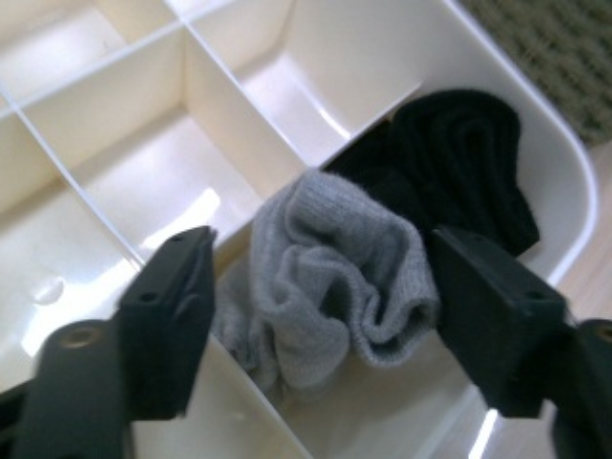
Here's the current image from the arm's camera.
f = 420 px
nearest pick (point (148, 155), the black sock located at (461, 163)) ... The black sock located at (461, 163).
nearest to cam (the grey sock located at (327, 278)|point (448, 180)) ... The grey sock located at (327, 278).
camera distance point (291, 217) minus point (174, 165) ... -3.0 inches.
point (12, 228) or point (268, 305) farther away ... Point (12, 228).
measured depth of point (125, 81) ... 5.3 inches.
